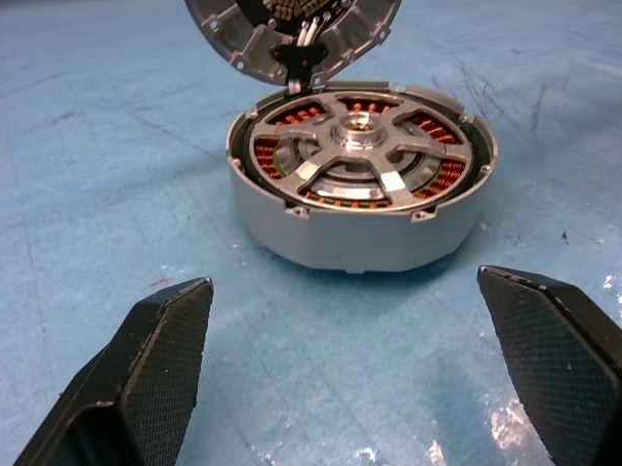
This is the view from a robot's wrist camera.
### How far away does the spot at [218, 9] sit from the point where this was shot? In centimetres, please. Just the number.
14.0

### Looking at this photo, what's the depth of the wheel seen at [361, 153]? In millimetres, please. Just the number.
140

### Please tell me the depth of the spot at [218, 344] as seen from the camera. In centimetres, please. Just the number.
12.2

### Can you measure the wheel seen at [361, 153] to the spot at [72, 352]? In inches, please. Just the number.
4.4

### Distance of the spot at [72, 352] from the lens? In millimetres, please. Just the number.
119

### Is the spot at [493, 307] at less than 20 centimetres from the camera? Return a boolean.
True

